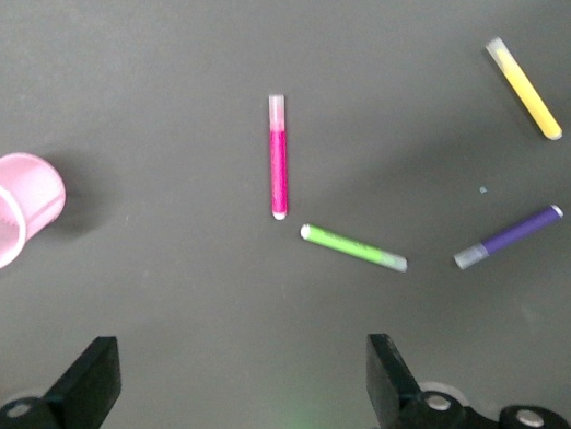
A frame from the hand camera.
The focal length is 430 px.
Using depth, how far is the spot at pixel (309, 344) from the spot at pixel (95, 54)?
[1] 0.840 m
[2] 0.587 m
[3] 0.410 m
3

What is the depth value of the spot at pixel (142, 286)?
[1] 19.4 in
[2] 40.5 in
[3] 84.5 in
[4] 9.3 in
1

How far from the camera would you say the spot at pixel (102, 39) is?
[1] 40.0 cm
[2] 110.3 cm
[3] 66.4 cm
1

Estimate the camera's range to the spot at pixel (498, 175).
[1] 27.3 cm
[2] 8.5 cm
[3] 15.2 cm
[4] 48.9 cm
4

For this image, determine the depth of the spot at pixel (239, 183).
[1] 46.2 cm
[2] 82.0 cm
1

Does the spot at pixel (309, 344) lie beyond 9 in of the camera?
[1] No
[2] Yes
2

